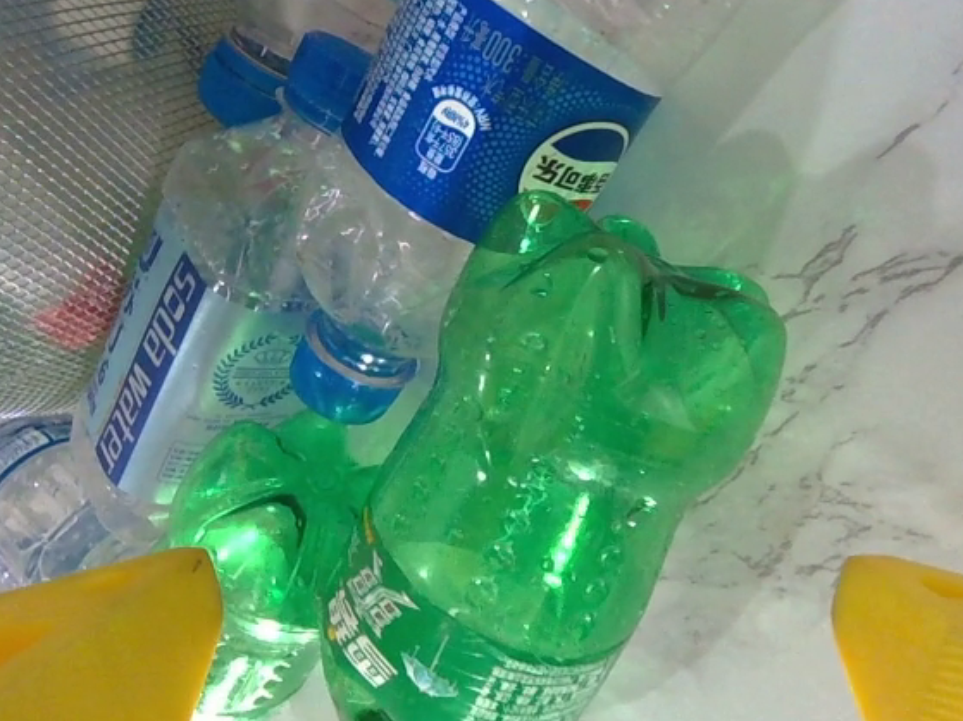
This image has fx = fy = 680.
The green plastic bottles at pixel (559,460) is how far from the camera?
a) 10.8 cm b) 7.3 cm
a) 10.8 cm
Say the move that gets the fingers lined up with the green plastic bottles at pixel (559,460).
0.5 cm to the right, 0.7 cm up.
